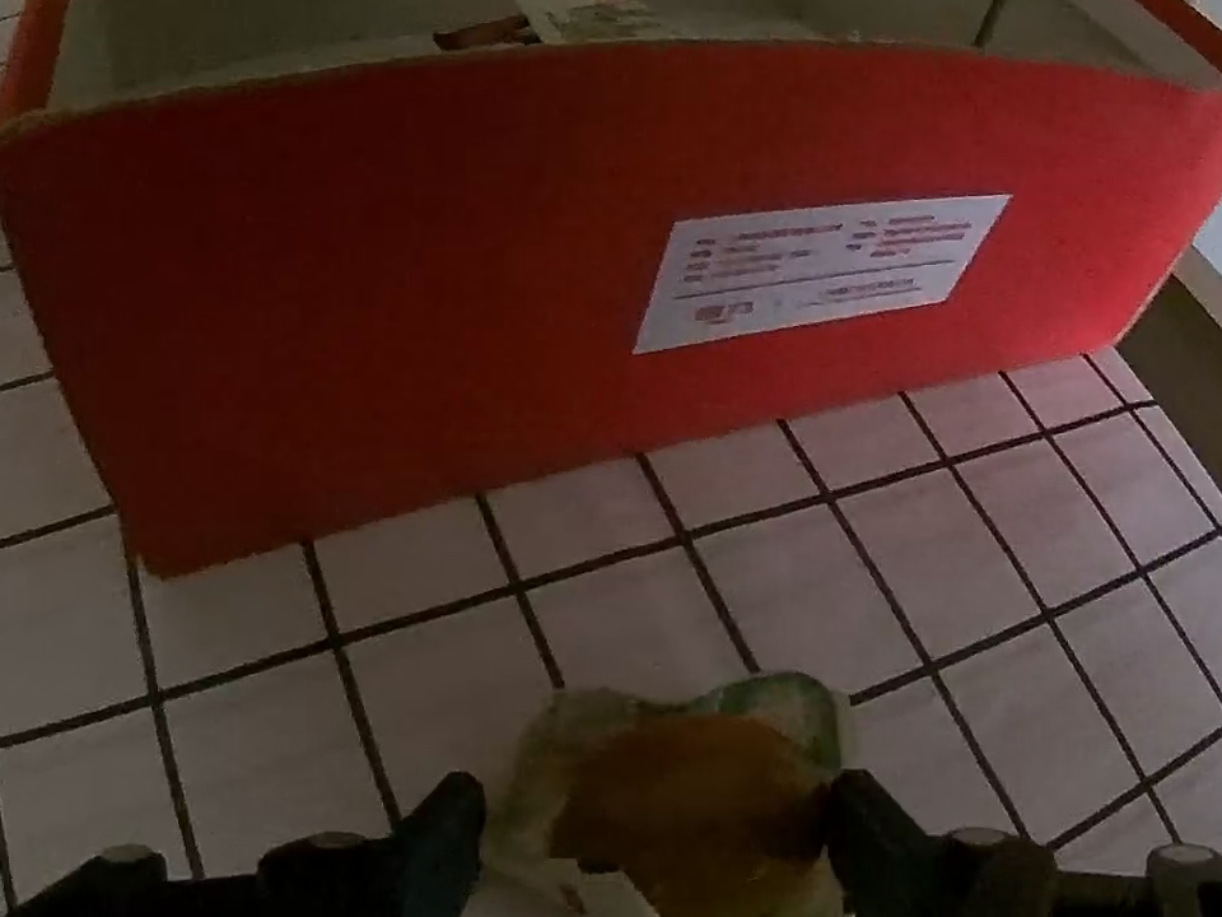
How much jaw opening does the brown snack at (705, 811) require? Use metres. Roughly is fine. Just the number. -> 0.04
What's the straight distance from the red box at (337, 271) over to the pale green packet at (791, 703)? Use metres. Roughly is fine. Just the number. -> 0.10
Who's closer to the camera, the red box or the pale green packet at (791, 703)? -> red box
